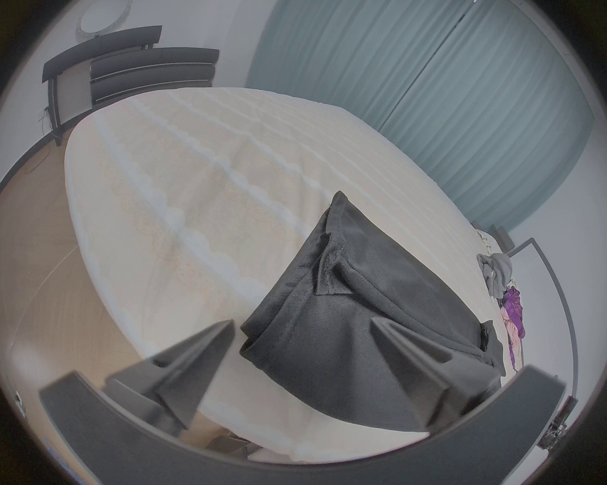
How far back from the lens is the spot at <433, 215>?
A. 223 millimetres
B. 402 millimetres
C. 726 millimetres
B
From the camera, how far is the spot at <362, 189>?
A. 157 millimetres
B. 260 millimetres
B
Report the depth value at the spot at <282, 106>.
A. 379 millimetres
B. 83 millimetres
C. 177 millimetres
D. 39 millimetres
A
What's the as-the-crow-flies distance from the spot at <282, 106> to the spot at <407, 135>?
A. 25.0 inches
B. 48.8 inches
B
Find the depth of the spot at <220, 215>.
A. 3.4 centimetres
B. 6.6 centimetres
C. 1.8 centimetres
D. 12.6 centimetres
D
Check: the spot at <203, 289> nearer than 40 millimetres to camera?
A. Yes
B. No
B
